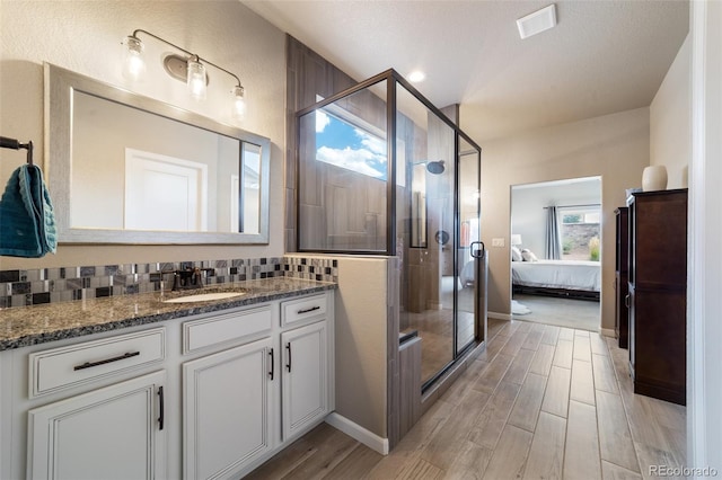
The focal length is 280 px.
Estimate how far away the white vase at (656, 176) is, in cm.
236.3
